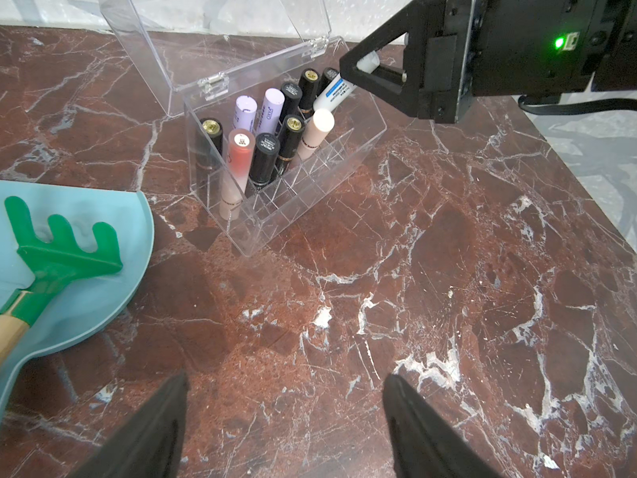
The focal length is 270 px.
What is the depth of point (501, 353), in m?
0.286
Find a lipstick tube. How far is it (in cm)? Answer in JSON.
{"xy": [241, 143], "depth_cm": 18.4}
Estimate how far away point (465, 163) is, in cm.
40.4
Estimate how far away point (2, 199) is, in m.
0.210
